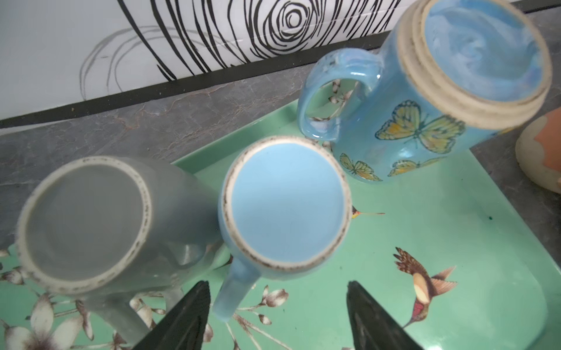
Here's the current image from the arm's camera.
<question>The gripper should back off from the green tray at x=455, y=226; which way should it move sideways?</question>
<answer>left</answer>
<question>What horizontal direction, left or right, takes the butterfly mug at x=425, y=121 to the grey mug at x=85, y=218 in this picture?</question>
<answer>left</answer>
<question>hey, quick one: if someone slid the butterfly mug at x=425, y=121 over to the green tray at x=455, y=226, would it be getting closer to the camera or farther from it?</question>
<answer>farther</answer>
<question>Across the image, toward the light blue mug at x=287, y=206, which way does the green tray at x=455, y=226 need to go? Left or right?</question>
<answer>left</answer>
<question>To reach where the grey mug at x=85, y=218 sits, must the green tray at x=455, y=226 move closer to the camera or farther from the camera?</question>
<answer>closer</answer>
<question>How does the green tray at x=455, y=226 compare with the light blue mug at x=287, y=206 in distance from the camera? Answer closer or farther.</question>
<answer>farther</answer>
